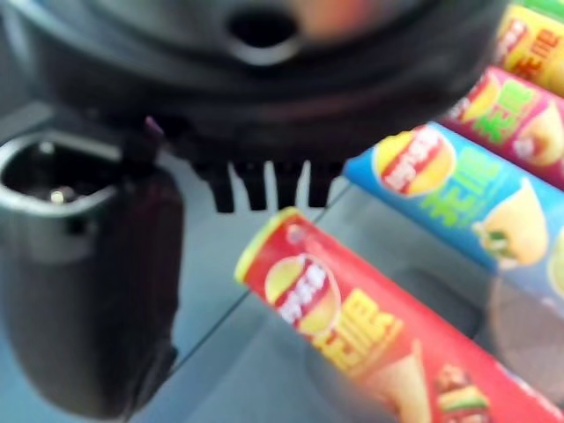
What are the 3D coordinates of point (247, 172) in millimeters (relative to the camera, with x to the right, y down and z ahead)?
(-13, -18, 102)

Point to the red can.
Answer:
(352, 327)

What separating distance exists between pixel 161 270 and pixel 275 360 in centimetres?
22.4

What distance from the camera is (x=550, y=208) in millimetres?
155

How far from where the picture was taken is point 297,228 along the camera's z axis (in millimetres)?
162

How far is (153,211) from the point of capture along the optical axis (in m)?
0.064

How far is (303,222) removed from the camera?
0.165 m

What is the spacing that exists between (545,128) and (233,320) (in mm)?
328

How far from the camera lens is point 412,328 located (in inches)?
5.61

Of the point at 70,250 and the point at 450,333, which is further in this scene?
the point at 450,333

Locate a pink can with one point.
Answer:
(520, 123)

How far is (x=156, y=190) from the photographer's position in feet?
0.209

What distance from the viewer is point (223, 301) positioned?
0.947ft

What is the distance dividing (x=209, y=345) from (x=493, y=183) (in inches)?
10.65

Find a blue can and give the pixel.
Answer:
(458, 203)

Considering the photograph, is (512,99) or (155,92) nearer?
(155,92)

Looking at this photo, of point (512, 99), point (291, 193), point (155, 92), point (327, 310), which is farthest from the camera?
point (512, 99)

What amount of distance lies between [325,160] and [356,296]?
0.332 feet

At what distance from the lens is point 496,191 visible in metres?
0.164

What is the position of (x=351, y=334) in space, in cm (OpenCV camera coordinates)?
(3.8, 6.3, 14.6)
